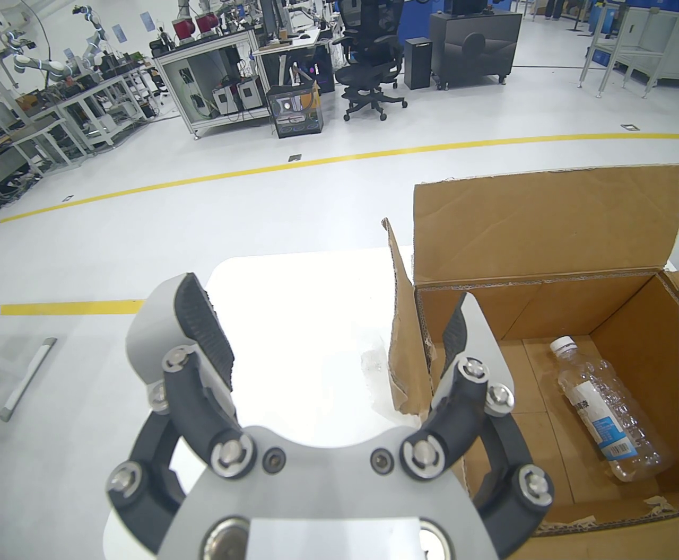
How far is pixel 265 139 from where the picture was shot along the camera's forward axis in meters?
2.62

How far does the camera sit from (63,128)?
10.008 feet

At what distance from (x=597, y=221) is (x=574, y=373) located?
208mm

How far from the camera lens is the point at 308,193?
1884mm

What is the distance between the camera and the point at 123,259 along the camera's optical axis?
1744 mm

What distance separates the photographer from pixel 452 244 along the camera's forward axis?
293 mm

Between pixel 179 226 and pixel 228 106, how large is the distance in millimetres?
1731

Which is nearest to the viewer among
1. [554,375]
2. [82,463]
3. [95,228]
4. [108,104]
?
[554,375]

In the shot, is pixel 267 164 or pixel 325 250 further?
pixel 267 164

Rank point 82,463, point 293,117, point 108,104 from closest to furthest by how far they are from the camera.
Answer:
point 82,463 → point 293,117 → point 108,104

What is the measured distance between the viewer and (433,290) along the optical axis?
319mm

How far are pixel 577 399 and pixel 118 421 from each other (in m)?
1.53

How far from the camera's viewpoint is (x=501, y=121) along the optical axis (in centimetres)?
218.3

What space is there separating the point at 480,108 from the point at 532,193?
2.98 m

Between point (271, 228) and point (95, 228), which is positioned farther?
point (95, 228)

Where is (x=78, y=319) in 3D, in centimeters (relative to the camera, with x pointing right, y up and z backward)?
(-152.9, -22.5, -144.9)

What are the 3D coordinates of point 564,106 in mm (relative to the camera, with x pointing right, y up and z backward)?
(2289, 1724, -2252)

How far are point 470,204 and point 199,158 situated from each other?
9.958 feet

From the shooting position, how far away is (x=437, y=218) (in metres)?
0.28

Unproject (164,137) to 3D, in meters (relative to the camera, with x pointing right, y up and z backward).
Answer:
(-2.182, 1.906, -3.206)

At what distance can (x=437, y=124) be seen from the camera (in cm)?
228.3

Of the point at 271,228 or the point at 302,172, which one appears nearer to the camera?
the point at 271,228

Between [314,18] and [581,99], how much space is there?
13.332 ft
